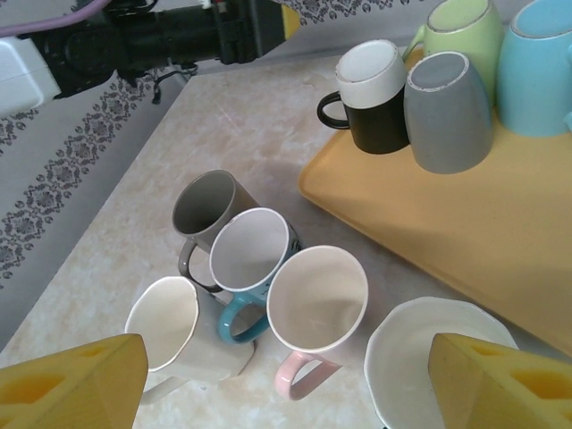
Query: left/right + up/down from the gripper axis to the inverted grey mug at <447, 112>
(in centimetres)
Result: 14.4 right; 2.2 up
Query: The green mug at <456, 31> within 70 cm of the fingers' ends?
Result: Yes.
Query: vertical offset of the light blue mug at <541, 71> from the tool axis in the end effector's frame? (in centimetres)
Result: 5.6 up
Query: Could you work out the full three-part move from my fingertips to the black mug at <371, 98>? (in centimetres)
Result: 9.0 right; 2.5 up; 31.6 forward
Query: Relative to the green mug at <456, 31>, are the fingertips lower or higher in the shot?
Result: Lower.
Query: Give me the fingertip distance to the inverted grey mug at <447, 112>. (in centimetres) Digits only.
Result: 29.0
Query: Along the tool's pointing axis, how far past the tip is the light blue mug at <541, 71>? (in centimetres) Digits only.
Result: 24.7
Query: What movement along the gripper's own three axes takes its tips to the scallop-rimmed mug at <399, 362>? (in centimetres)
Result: 6.9 right; 10.0 down; 8.5 forward
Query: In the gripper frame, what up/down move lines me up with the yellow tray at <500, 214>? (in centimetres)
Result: 6.6 down
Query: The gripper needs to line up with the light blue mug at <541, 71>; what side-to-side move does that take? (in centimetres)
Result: 21.4 right
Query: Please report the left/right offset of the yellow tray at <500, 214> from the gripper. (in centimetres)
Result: 20.0 right
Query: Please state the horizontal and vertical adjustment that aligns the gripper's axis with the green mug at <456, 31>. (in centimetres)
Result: 16.1 right; 8.8 up
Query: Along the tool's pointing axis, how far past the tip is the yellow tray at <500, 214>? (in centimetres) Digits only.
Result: 22.4
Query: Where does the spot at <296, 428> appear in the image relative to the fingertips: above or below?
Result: Below.
